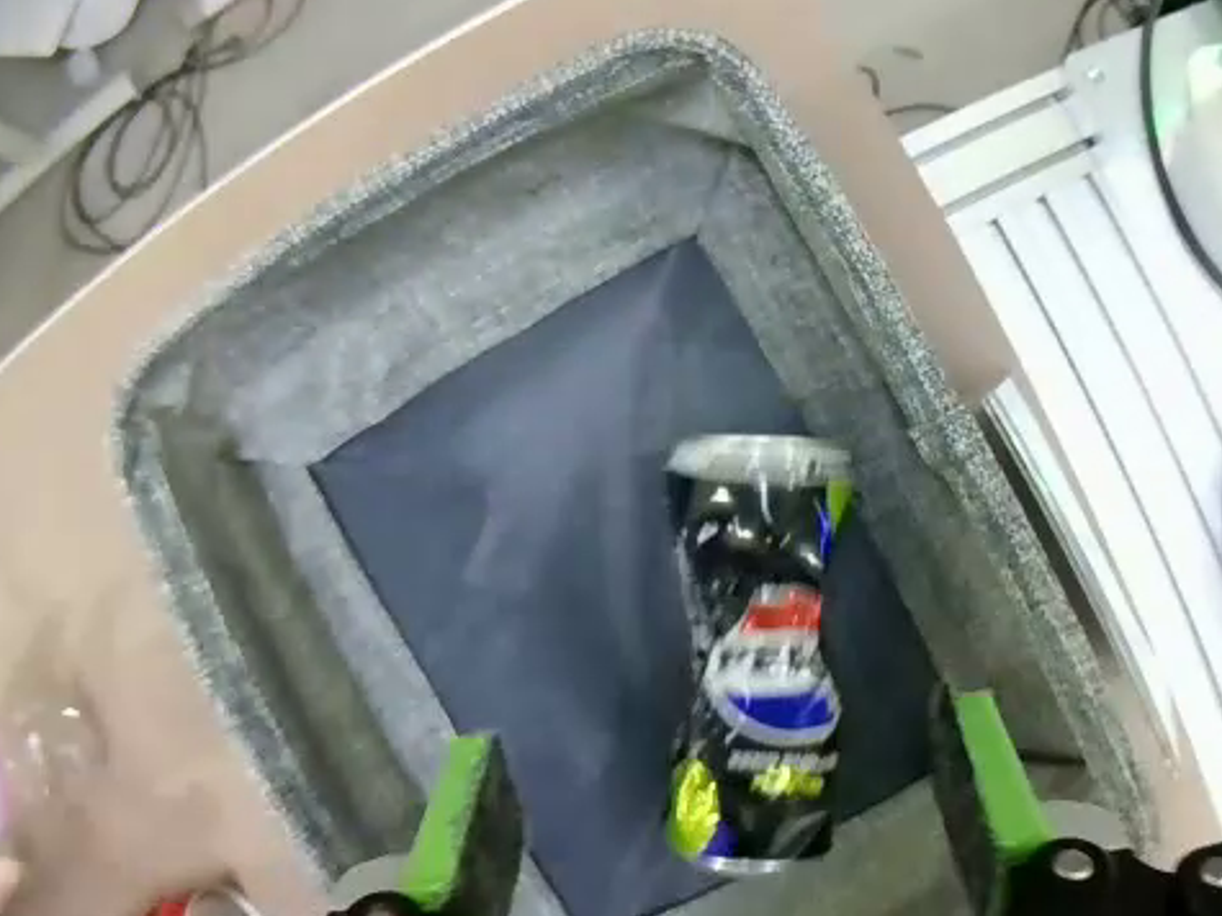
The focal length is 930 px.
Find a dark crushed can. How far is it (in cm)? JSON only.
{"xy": [757, 503], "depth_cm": 26.9}
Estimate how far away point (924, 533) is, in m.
0.301
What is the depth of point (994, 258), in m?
0.447
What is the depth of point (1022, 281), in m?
0.447
